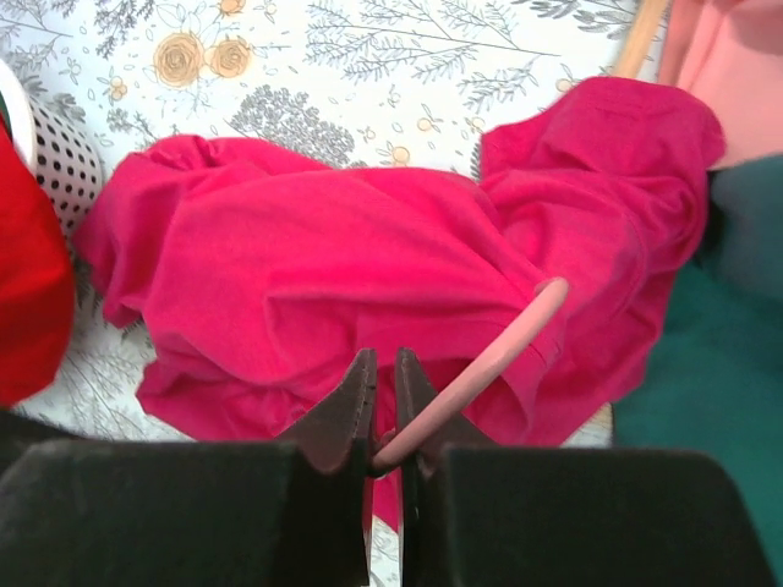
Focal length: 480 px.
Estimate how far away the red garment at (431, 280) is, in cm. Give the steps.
Physical size ≈ 34.3 cm
Endpoints: (117, 324), (696, 244)
Size in pixels = √((696 - 117)² + (324 - 244)²) = 585 px
Depth = focal length × physical size / size in pixels = 480 × 34.3 / 585 = 28.1 cm
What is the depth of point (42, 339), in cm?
28.7
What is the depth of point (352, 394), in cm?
10.3
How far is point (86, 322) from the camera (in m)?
0.35
